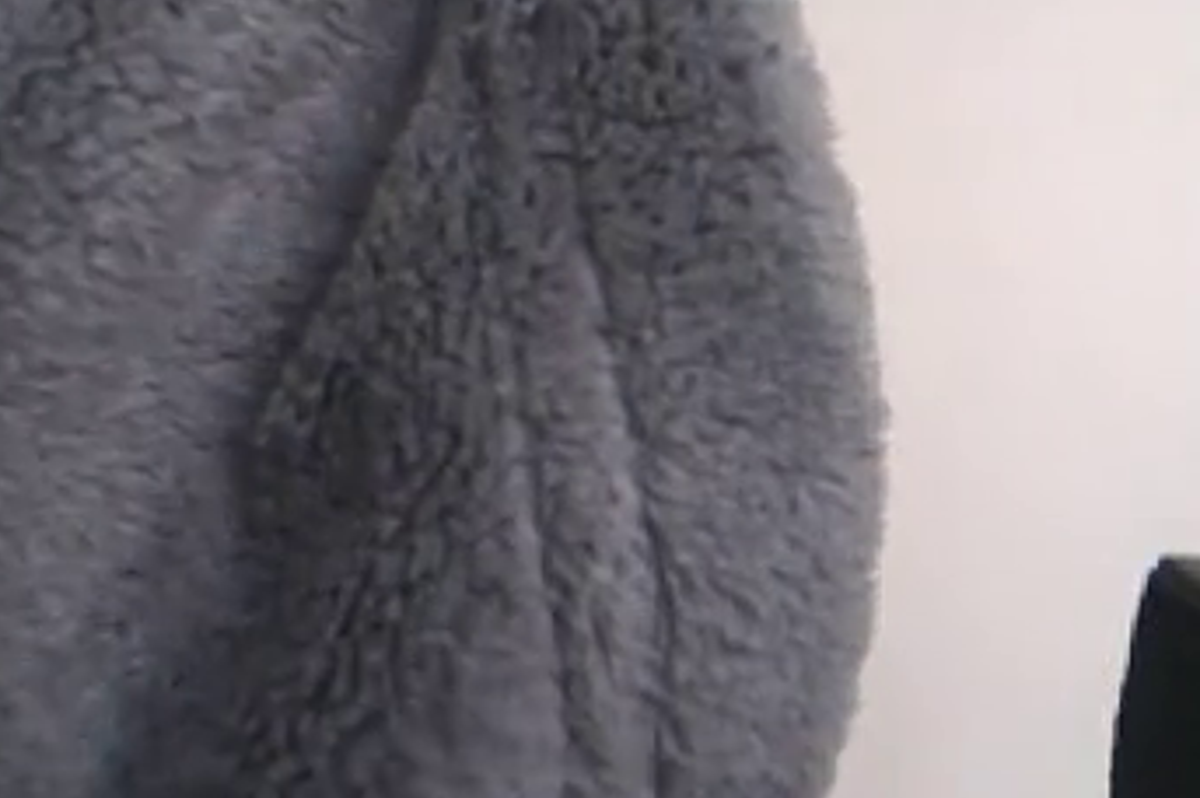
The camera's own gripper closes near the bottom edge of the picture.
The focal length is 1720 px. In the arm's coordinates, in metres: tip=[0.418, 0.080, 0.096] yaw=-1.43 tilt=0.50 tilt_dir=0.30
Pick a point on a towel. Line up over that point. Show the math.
Towel: pixel (197, 313)
Going straight down, the gripper lands at: (534, 765)
Offset right in the image ~ -0.026 m
Offset up in the image ~ 0.032 m
Image right, in the arm's axes = (cos(yaw), sin(yaw)) = (cos(-1.43), sin(-1.43)) = (0.140, -0.990)
Image up, in the arm's axes = (-sin(yaw), cos(yaw)) = (0.990, 0.140)
Move = offset right * image right + offset up * image up = -0.026 * (0.140, -0.990) + 0.032 * (0.990, 0.140) = (0.028, 0.030) m
New position = tip + move = (0.418, 0.080) + (0.028, 0.030) = (0.446, 0.110) m
Distance to move = sqrt(0.028**2 + 0.030**2) = 0.041 m
Lined up before moving (within 0.02 m)? 0.041 >= 0.02, so no
